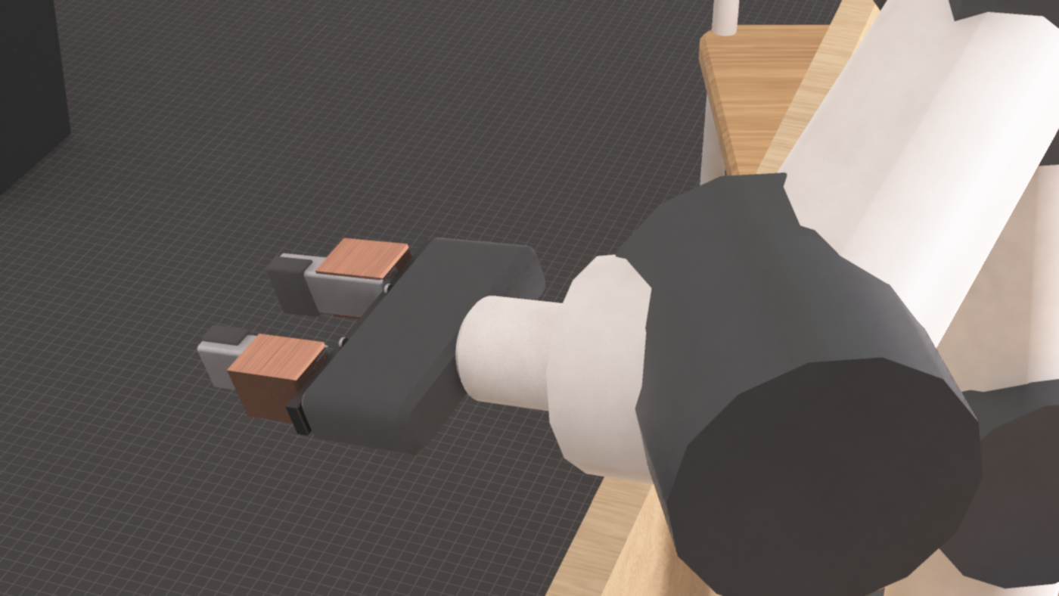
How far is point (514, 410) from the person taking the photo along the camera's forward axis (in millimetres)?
2360

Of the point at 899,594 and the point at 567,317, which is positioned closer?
the point at 567,317

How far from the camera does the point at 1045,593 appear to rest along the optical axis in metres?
0.906

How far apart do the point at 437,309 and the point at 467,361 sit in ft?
0.115

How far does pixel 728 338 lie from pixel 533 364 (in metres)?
0.103

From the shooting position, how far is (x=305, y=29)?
321.9cm

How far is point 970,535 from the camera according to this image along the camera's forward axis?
0.845 m

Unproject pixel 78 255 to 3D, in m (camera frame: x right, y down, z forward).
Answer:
(-0.614, -0.058, 2.633)

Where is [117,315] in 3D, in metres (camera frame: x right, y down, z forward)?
(-0.535, 0.023, 2.514)

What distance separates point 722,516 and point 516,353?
0.116 metres

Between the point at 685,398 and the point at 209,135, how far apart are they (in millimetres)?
2378

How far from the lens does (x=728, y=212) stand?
66.5cm

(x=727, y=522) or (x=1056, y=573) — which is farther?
(x=1056, y=573)

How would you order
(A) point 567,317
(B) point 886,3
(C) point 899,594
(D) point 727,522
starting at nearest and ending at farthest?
(D) point 727,522
(A) point 567,317
(B) point 886,3
(C) point 899,594

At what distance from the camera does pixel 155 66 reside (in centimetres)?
309.7

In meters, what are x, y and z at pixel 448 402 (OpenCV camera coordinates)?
(-0.030, 0.039, 0.717)

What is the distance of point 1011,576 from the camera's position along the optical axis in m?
0.864

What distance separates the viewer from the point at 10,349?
2.449 metres

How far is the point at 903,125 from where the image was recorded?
67.5 centimetres

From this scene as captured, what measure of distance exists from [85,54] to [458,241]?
2484 millimetres

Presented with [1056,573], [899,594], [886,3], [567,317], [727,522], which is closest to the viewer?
[727,522]

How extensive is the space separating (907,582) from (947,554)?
0.075m
